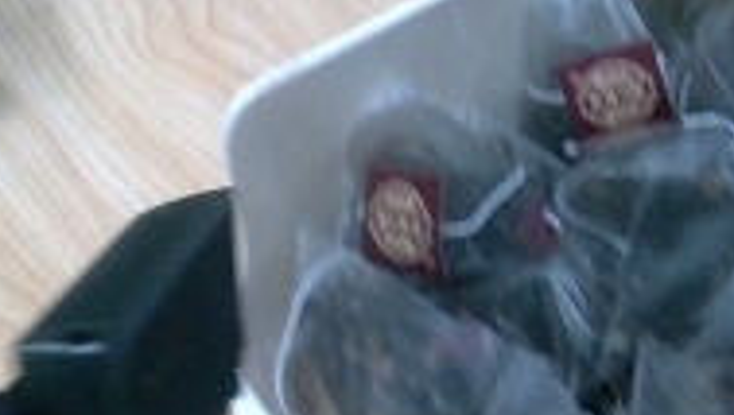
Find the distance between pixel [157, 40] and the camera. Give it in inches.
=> 13.3 in
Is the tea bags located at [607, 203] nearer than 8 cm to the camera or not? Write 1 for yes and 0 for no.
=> 0
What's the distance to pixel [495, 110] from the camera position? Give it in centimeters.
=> 19.0 cm
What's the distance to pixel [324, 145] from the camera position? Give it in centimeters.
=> 16.8 cm
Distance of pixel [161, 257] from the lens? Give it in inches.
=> 3.3 in
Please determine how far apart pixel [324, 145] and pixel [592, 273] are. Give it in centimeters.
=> 5.7 cm
